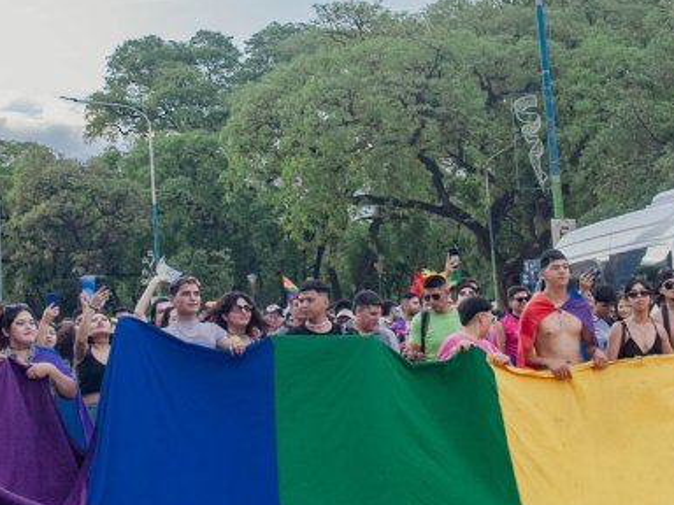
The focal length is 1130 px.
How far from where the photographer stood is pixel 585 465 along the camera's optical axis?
6583 millimetres

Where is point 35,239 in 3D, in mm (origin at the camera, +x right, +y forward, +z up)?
(-14094, 54614, 741)

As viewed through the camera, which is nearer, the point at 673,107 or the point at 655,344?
the point at 655,344

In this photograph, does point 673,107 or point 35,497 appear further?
point 673,107

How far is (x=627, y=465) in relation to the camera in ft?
21.6

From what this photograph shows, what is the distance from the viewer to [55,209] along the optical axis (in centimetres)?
5416

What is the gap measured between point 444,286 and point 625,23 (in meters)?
27.0

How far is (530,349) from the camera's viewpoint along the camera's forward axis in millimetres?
7646

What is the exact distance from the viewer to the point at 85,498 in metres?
5.95

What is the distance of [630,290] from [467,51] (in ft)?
77.9

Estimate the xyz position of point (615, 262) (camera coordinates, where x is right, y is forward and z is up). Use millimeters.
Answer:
(4371, 17371, -136)

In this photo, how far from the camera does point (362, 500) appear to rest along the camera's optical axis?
620 centimetres

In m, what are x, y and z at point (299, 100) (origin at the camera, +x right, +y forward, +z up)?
(-1.00, 31.61, 4.31)

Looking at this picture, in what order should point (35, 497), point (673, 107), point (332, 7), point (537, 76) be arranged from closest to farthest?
point (35, 497), point (673, 107), point (537, 76), point (332, 7)

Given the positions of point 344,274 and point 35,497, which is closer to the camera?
point 35,497

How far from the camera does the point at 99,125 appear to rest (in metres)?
64.3

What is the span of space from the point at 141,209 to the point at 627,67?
30269 millimetres

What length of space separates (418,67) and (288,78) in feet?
18.8

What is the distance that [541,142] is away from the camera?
28936 mm

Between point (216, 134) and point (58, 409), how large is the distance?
46.9m

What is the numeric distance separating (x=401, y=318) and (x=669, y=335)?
40.1ft

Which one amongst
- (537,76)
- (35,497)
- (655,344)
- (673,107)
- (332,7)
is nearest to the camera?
(35,497)

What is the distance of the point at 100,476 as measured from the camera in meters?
5.97
